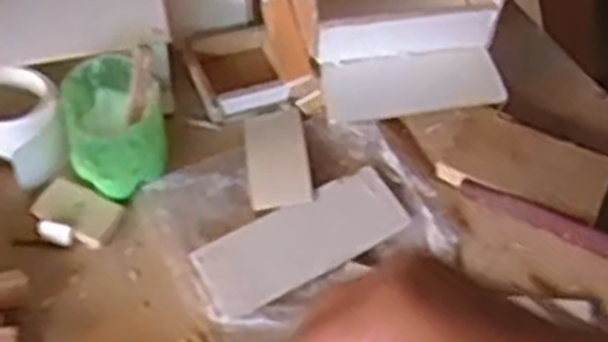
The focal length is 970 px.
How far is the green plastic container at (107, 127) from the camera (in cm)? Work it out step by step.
Opposite edges: (115, 52), (116, 202)
Actual span ≈ 9.2 cm
Span in the image = √((116 − 115)² + (202 − 52)²) = 150 px
Distance = focal length × actual span ÷ span in the image = 970 × 9.2 ÷ 150 = 59.5 cm
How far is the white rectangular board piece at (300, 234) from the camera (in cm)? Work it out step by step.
Opposite edges: (205, 294), (398, 198)
Actual span ≈ 13.3 cm
Span in the image = √((398 − 205)² + (294 − 198)²) = 216 px
Distance = focal length × actual span ÷ span in the image = 970 × 13.3 ÷ 216 = 59.7 cm
